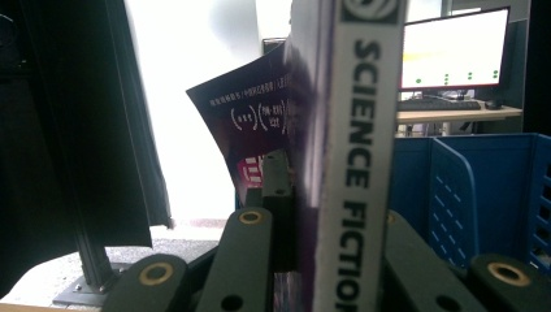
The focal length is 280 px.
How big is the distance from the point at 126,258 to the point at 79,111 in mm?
840

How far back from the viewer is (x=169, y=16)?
1671mm

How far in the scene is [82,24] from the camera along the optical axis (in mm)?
1204

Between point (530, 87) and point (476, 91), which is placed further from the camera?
point (476, 91)

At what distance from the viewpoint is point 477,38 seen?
55.18 inches

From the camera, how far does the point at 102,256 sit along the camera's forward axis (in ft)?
4.618

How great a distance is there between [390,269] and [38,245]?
1.666 m

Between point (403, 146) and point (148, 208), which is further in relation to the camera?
point (148, 208)

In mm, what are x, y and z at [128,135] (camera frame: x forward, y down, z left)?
(1337, -94, 698)

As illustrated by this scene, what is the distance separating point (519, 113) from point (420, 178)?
1.313 meters

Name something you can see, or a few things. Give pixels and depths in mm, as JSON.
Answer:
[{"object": "blue divider", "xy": [448, 200], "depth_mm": 224}, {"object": "book", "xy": [338, 195], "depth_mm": 45}]

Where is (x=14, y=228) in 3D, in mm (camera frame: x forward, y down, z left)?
(1177, 304, 1090)

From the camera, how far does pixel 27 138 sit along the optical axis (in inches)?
47.73

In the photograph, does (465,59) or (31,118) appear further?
(465,59)

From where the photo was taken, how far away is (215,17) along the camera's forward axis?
1650 mm

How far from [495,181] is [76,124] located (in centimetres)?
153.2

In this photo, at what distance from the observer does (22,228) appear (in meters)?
1.205

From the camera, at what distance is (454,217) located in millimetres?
215
